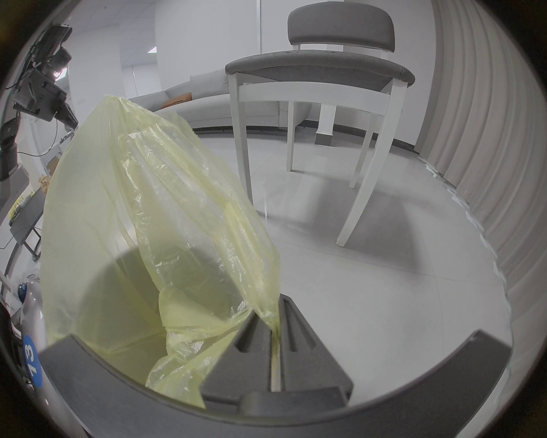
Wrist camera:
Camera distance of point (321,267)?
Point (321,267) is at a depth of 37.1cm.

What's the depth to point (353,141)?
The z-distance from the camera to point (353,141) is 130.7cm.

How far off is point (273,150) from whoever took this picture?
Seen from the camera, point (273,150) lies at a depth of 99.1cm.

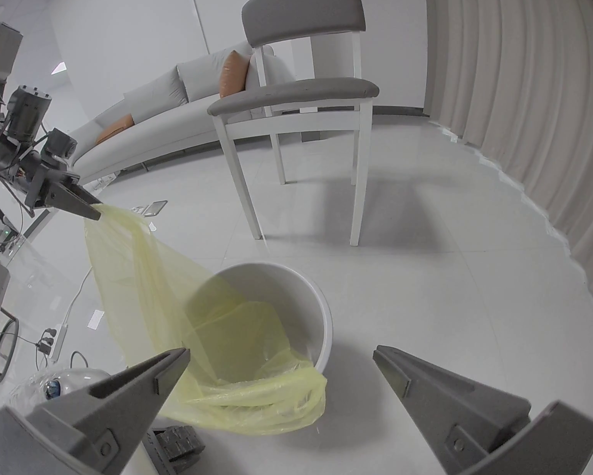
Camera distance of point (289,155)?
Point (289,155) is at a depth of 119.4cm.

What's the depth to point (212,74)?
The z-distance from the camera to point (212,74) is 130.1cm.

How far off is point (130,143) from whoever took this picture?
Seen from the camera, point (130,143) lies at a depth of 124.0cm.

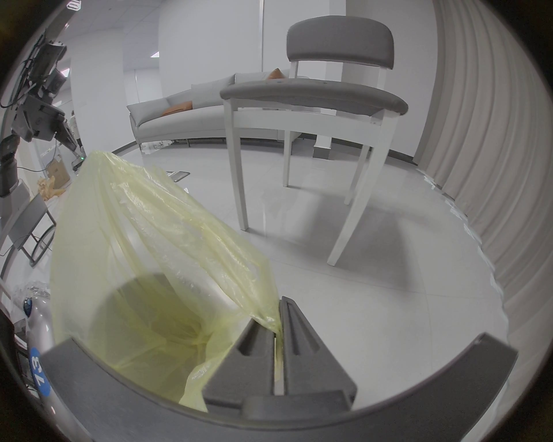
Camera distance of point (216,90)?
Point (216,90) is at a depth of 133.9cm.

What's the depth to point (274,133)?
The z-distance from the camera to point (274,133) is 111.3cm.

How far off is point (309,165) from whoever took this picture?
Seen from the camera, point (309,165) lies at a depth of 103.3cm.

